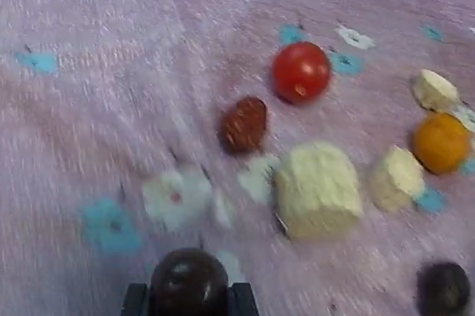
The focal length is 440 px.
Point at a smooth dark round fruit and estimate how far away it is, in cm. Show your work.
Location: (191, 282)
Opposite edges: (149, 298), (226, 298)
Span in the image = 226 - 149 = 77 px
Real span ~ 2.0 cm
Depth = focal length * real span / span in the image = 440 * 2.0 / 77 = 11.4 cm
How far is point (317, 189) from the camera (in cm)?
14.8
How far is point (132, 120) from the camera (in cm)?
18.0
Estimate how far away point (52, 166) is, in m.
0.16
